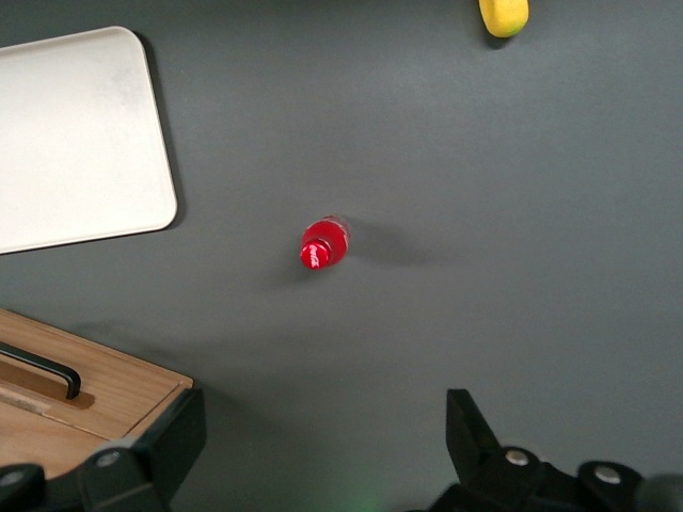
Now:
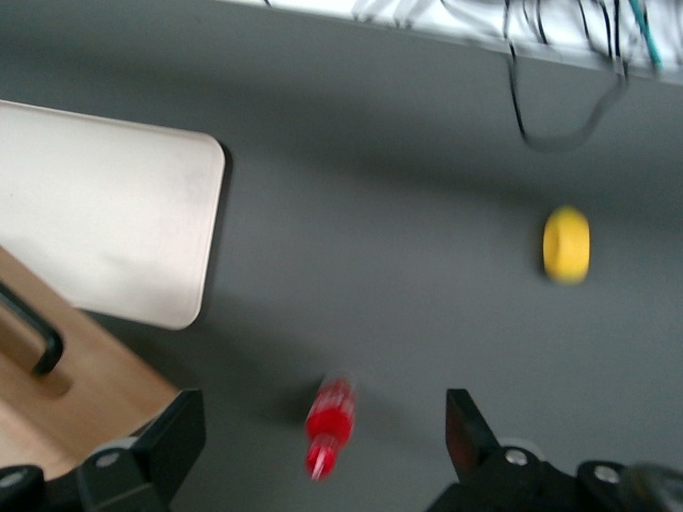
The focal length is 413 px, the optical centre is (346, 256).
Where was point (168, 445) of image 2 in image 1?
on the gripper
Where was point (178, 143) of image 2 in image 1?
[92, 46]
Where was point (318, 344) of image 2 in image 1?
[297, 193]
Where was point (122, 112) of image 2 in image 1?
[24, 35]
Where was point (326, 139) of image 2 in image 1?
out of view
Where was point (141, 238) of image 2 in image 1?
[96, 155]
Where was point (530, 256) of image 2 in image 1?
[471, 28]
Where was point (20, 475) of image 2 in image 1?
on the gripper
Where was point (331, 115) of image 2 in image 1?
out of view
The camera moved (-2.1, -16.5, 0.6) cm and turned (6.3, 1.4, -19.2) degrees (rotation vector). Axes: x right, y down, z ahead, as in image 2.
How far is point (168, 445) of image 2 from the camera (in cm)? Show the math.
Same point in image 1: it moves with the camera, so can't triangulate
Depth ≈ 11.3 cm
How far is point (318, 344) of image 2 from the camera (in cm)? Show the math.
Same point in image 1: (297, 193)
Lens distortion: small
With the camera's turn undone = (297, 193) rotated by (-6.3, -1.4, 19.2) degrees = (303, 224)
Parallax in y = 224 - 344 = -120 px
Pixels from centre = 224 - 256 = -32 px
Depth = (focal length · move down - pixels from centre · move ahead) / parallax = (413 · (-16.5) - (-32) · 0.6) / (-120) = (-6814.5 - (-19.2)) / (-120) = -6795.3 / (-120) = 56.6 cm
